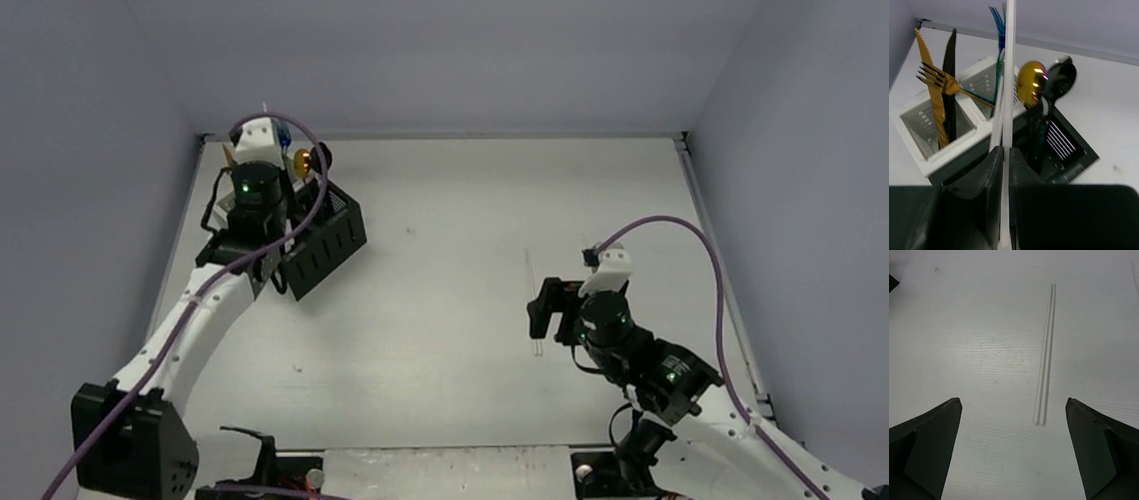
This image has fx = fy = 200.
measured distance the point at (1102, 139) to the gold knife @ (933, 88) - 32.3cm
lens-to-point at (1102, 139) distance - 40.5cm
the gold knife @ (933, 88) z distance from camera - 26.4cm
